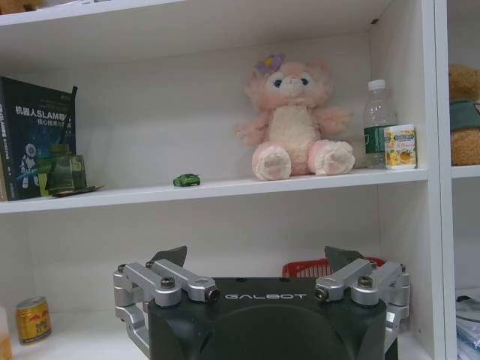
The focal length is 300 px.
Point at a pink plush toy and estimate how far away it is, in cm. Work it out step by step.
Location: (289, 93)
Edges: (255, 118), (350, 112)
Span in pixels = sqrt((350 - 255)^2 + (118 - 112)^2) = 95 px
Actual span: about 19.9 cm
Depth = focal length * actual span / span in pixels = 300 * 19.9 / 95 = 62.8 cm
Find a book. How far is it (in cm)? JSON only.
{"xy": [34, 112], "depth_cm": 67.2}
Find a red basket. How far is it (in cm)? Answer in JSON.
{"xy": [316, 268], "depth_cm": 75.1}
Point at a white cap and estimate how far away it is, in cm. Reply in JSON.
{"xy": [377, 84], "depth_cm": 59.3}
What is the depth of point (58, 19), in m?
0.531
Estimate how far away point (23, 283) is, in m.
0.808
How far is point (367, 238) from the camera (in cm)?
75.0
